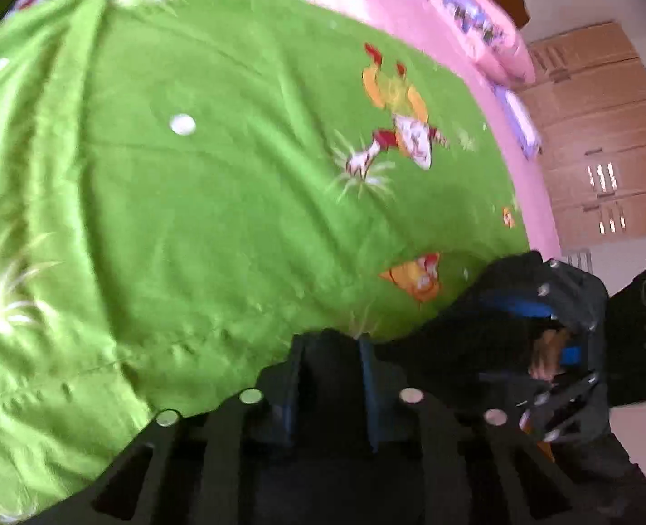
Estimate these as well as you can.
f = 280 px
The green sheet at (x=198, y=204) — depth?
~11.1 centimeters.

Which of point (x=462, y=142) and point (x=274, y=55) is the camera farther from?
Point (x=462, y=142).

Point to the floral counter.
No floral counter in view.

